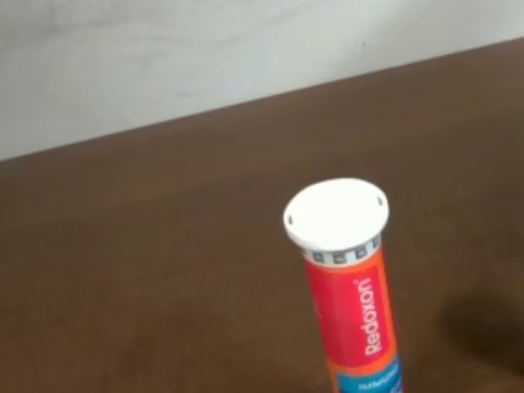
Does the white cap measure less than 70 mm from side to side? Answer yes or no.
yes
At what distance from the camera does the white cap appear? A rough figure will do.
It's 183 mm away.
